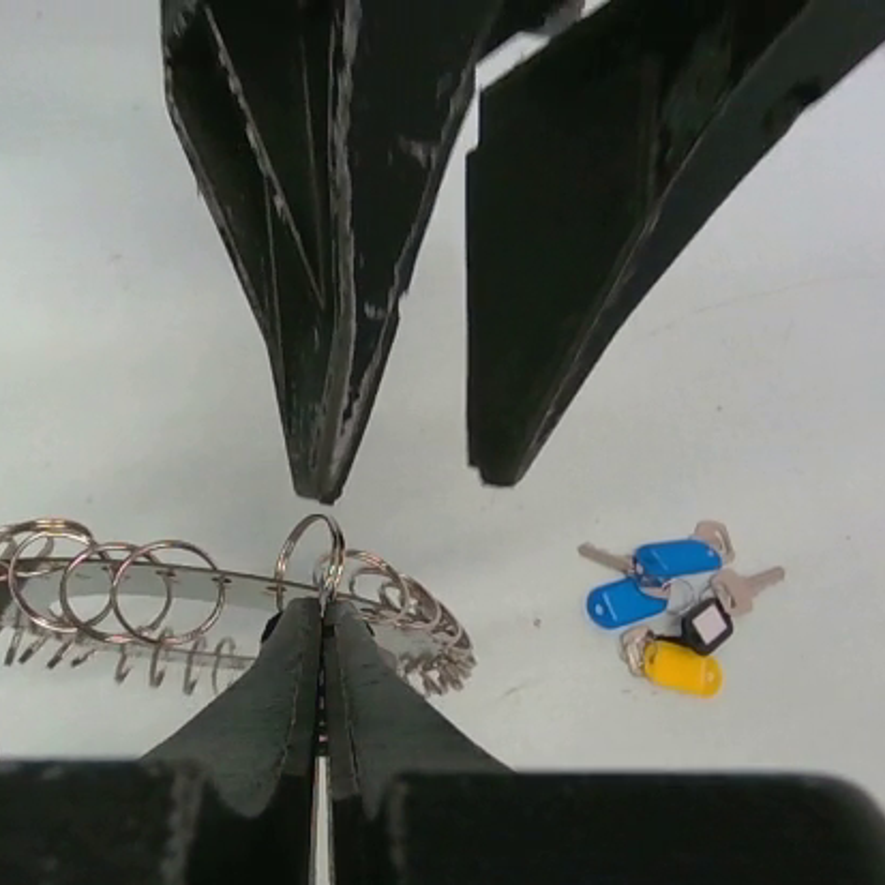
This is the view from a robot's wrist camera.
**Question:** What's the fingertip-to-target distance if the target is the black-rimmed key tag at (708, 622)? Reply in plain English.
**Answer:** Distance is 33.7 centimetres.

